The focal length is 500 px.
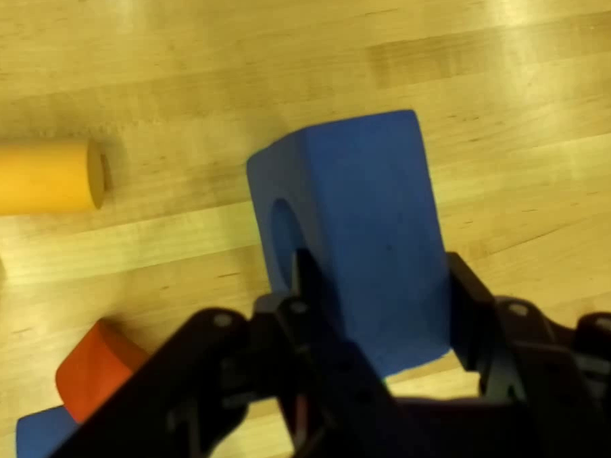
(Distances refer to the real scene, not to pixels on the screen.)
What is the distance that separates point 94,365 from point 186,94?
0.157 m

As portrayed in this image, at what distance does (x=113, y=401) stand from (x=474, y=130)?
0.286 m

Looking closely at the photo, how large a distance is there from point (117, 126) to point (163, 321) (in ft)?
0.376

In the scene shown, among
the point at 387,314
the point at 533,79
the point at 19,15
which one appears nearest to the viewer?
the point at 387,314

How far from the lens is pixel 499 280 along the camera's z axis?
329 millimetres

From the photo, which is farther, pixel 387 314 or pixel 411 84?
pixel 411 84

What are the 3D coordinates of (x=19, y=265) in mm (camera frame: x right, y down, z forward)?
(-159, 20, 271)

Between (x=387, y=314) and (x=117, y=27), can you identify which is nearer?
(x=387, y=314)

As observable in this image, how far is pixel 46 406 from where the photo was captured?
279 mm

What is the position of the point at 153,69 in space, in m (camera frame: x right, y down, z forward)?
(-0.086, -0.090, 0.279)

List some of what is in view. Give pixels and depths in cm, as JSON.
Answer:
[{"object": "orange cylinder", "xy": [12, 178], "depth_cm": 23.2}]

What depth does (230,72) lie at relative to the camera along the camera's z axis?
0.287m

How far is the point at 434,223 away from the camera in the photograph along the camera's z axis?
0.148 m

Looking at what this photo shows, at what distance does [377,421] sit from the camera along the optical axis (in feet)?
0.259

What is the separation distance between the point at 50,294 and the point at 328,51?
21.4 cm

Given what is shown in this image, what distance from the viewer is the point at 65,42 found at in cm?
26.9

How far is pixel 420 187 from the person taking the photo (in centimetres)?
14.7

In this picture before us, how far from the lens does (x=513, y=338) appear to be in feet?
0.363
